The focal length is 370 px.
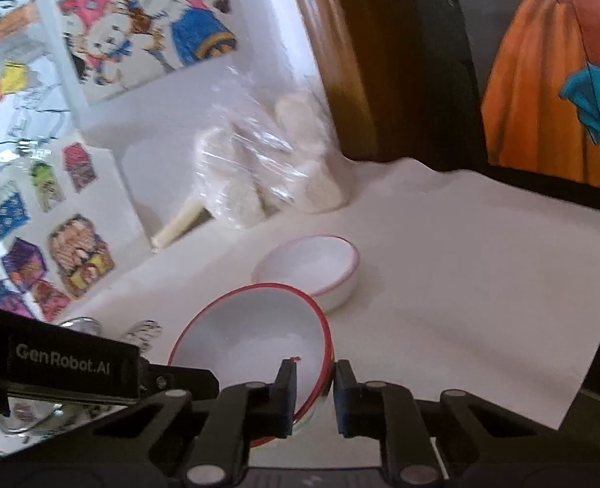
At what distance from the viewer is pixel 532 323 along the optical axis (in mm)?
212

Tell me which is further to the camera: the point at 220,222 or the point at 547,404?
the point at 220,222

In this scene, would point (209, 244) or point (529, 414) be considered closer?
point (529, 414)

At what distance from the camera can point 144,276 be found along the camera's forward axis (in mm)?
451

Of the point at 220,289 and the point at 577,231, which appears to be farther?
the point at 220,289

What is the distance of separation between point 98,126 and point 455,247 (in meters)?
0.457

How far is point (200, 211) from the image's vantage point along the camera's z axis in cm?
51.2

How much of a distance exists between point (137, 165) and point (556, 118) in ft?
2.189

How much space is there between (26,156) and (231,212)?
296 millimetres

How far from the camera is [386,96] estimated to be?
55.4cm

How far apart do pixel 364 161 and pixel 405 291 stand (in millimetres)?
329

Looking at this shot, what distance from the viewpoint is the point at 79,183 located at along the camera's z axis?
41.9 centimetres

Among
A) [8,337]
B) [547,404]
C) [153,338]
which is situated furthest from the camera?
[153,338]

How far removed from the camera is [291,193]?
450 mm

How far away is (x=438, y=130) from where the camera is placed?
662 millimetres

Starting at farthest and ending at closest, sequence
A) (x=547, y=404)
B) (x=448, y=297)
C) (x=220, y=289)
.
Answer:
1. (x=220, y=289)
2. (x=448, y=297)
3. (x=547, y=404)

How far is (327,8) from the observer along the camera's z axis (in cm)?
46.5

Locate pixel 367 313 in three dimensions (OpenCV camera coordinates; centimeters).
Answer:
(5.3, 5.4, 27.8)

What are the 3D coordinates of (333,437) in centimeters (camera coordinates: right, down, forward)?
(1.9, 11.3, 19.2)

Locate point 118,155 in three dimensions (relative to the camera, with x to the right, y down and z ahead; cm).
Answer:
(-25.0, -12.6, 44.9)

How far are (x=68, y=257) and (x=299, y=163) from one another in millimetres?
332

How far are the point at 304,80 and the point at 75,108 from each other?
14.73 inches

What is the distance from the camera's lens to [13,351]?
75 mm
